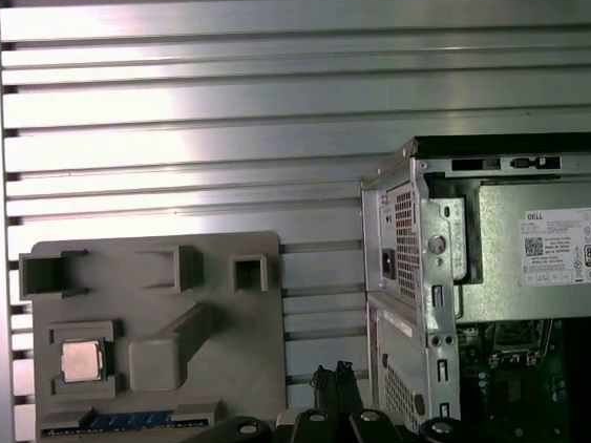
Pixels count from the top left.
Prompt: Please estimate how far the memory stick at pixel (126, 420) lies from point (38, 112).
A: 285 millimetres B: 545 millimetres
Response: A

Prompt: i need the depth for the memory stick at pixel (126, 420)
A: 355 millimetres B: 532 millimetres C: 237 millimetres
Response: A

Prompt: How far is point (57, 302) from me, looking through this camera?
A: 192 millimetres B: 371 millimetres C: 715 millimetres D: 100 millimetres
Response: B

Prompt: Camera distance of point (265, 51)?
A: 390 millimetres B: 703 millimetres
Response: A

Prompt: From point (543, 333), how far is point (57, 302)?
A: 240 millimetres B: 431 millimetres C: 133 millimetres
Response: B

